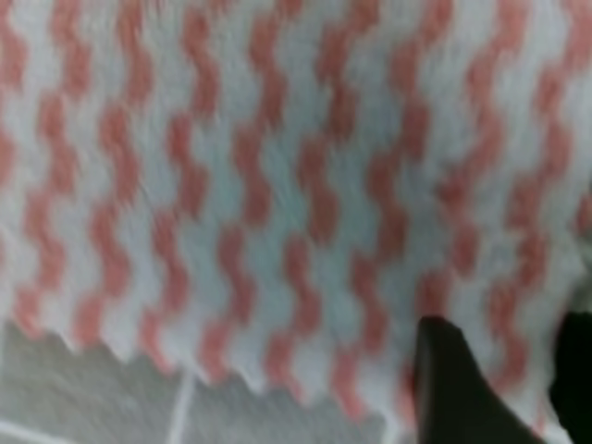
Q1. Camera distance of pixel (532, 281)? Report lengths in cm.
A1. approximately 11.6 centimeters

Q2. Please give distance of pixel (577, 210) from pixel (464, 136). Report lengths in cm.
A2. approximately 2.7 centimeters

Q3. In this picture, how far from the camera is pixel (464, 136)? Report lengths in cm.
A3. approximately 11.4 centimeters

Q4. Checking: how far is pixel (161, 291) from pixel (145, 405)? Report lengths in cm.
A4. approximately 2.8 centimeters

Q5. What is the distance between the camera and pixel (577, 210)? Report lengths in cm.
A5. approximately 11.3 centimeters

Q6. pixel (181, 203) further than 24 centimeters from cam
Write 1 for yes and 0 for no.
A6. 0

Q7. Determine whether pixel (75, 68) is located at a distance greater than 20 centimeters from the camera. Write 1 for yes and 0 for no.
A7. 0

